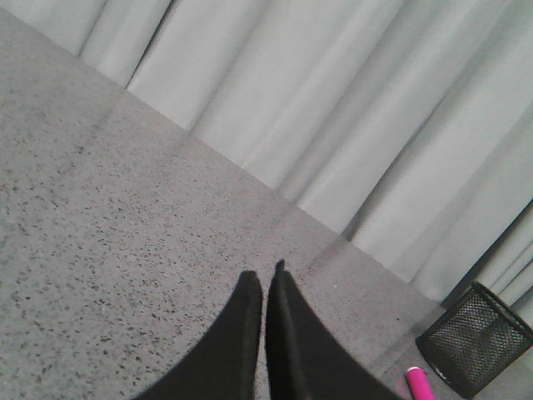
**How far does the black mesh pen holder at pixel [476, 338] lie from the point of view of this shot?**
Estimated at 43.5 cm.

